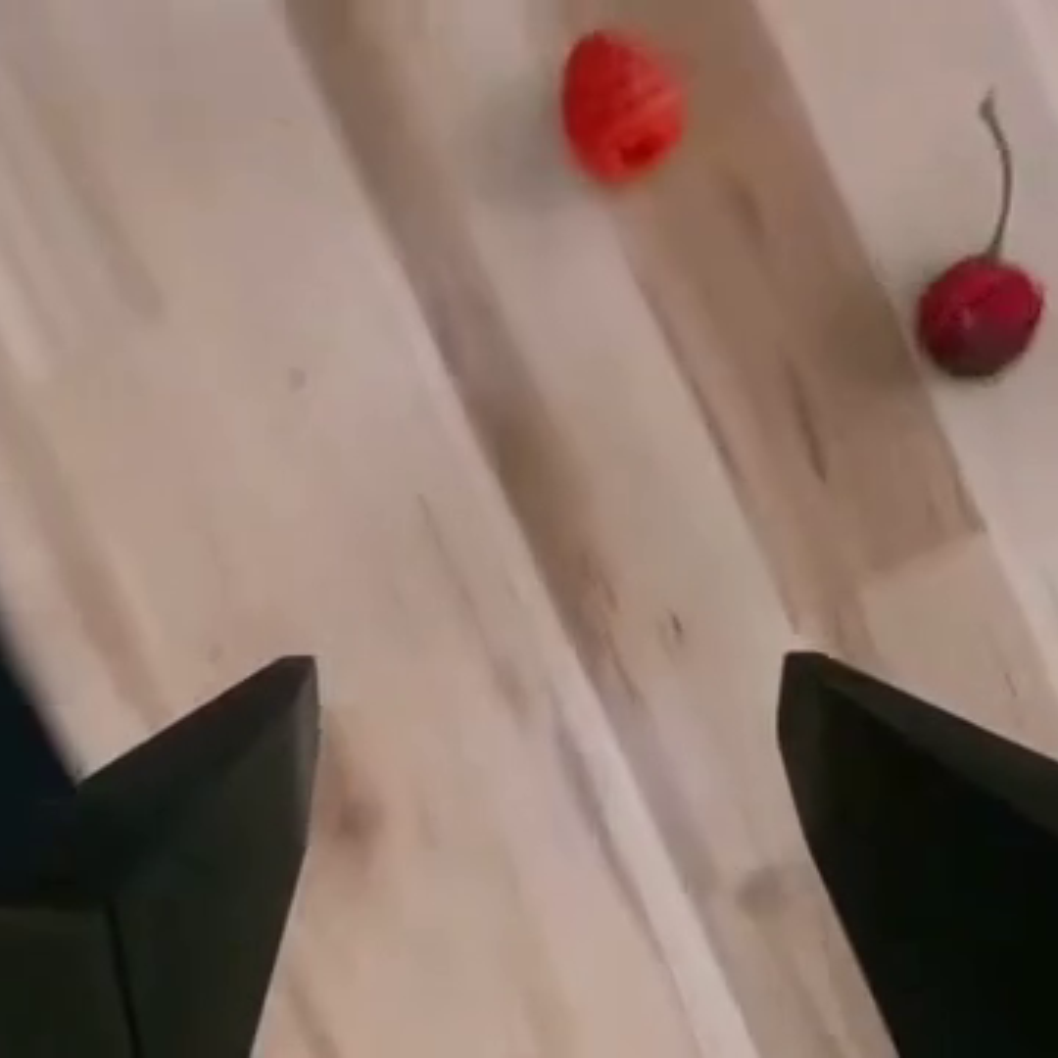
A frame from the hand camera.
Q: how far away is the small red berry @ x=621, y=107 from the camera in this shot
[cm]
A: Roughly 17.8 centimetres from the viewpoint.
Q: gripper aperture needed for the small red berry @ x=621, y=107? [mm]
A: Maybe 26 millimetres.
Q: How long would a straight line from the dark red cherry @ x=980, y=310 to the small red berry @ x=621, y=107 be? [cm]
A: 7.8 centimetres or so.
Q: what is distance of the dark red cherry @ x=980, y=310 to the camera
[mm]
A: It's roughly 179 millimetres from the lens.
